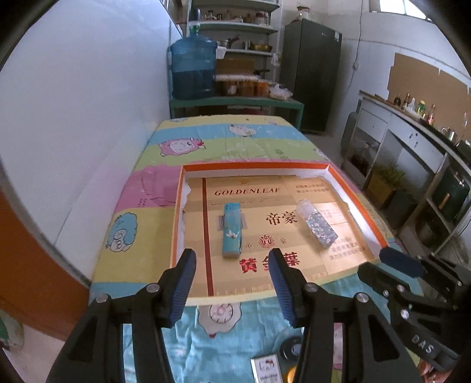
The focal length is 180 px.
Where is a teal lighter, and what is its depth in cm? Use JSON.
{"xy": [232, 226], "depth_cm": 23.4}
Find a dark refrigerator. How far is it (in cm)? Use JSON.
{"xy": [301, 57], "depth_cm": 134.1}
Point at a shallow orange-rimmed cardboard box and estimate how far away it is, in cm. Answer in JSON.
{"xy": [267, 189], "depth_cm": 31.5}
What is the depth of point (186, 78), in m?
0.80
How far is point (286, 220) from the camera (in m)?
0.26
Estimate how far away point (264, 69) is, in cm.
161.4
